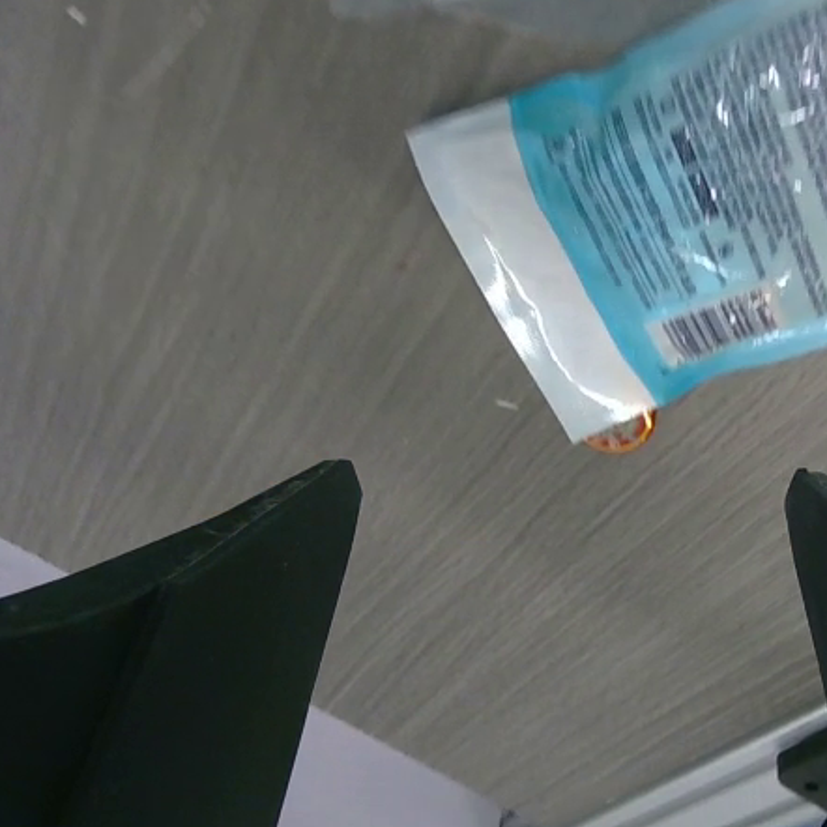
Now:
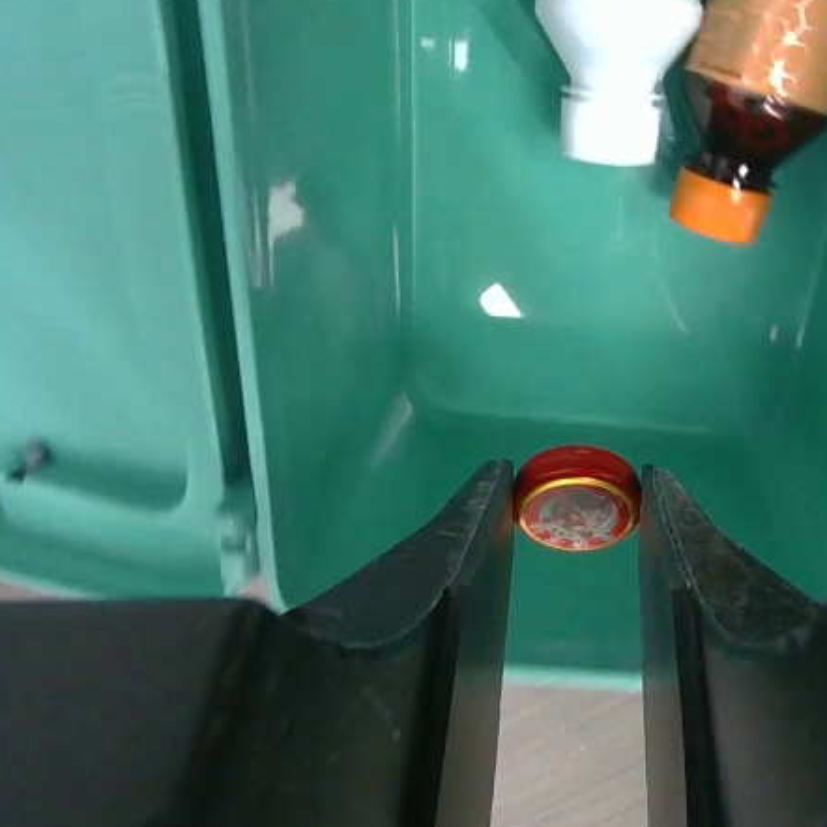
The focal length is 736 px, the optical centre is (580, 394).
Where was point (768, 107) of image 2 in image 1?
out of view
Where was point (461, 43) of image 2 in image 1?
out of view
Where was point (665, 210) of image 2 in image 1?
out of view
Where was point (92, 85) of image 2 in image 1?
out of view
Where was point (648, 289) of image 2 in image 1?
out of view
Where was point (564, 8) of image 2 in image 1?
out of view
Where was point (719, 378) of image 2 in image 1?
out of view
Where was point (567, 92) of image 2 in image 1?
out of view
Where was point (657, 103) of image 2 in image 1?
out of view
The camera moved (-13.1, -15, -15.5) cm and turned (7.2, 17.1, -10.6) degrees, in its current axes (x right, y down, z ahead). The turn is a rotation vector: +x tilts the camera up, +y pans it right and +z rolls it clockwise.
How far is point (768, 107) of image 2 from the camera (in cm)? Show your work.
Match in image 1: out of view, so can't triangulate
Estimated depth ~ 19.2 cm
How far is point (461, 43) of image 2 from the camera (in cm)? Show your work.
Match in image 1: out of view, so can't triangulate
Estimated depth ~ 22.7 cm
